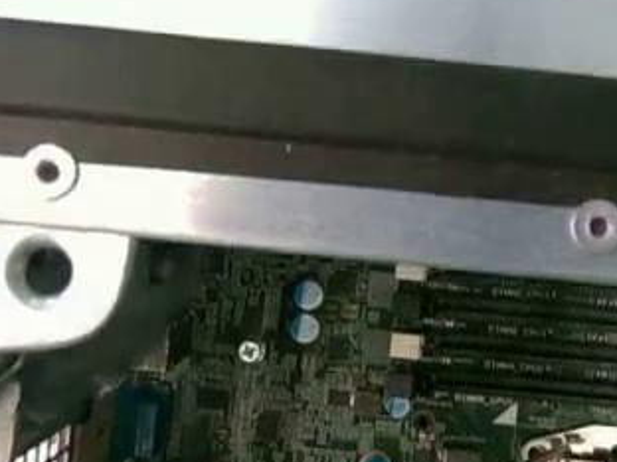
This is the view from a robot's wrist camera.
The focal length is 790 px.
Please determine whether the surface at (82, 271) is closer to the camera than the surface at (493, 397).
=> Yes.
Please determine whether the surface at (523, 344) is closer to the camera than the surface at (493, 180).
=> No.
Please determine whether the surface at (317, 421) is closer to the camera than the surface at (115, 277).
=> No.
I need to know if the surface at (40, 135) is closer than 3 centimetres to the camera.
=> No.
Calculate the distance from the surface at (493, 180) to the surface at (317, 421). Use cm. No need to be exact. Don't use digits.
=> Sixteen centimetres.
